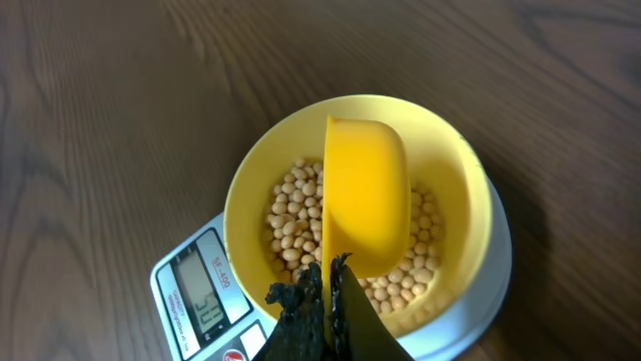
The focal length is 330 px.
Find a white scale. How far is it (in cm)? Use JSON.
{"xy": [216, 327], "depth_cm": 19.9}
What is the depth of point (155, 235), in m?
0.265
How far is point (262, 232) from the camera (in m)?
0.174
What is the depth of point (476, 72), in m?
0.265
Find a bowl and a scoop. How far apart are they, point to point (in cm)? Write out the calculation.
Bowl: pixel (444, 163), depth ≈ 15.7 cm
Scoop: pixel (366, 173), depth ≈ 10.4 cm
Offset in the image plane ≈ 4.6 cm
Depth offset = 15.7 − 10.4 = 5.3 cm
Distance = √(offset in the image plane² + depth offset²) = √(4.6² + 5.3²) = 7.0 cm
